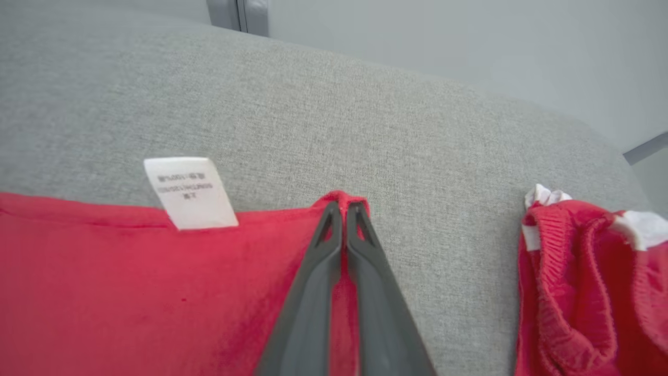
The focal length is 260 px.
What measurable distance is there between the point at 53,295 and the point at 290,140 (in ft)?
0.442

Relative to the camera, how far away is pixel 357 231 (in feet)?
0.286

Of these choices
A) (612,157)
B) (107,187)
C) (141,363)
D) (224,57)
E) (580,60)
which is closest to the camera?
(141,363)

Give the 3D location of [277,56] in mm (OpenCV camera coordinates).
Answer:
(-46, -106, 211)

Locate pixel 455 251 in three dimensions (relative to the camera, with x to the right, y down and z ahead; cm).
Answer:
(7.3, 3.9, 15.4)

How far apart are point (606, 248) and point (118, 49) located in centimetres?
33.7

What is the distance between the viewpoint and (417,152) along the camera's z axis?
0.606 ft

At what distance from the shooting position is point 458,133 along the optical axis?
204 mm

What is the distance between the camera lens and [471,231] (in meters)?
0.162

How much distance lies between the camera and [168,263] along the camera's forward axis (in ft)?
0.380

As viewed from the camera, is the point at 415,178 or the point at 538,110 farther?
the point at 538,110

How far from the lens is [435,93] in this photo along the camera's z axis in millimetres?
226

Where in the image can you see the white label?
[190,194]

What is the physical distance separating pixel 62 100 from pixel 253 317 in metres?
0.177

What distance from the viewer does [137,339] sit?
102 mm

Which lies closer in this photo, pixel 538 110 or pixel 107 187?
pixel 107 187

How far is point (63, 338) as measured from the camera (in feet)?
0.317

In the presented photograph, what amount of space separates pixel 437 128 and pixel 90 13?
299 millimetres
